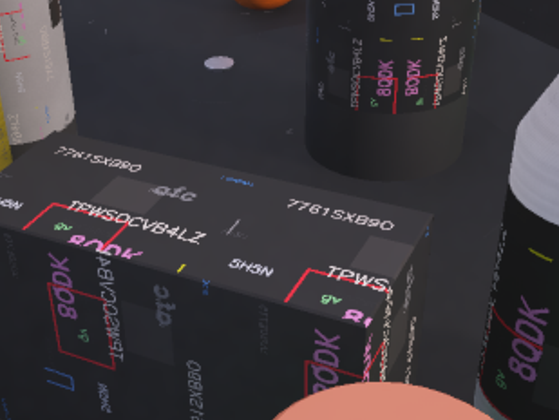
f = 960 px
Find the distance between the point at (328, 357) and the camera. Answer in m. roughly 0.277 meters
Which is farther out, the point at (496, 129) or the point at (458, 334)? the point at (496, 129)
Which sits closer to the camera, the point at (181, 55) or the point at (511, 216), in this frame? the point at (511, 216)
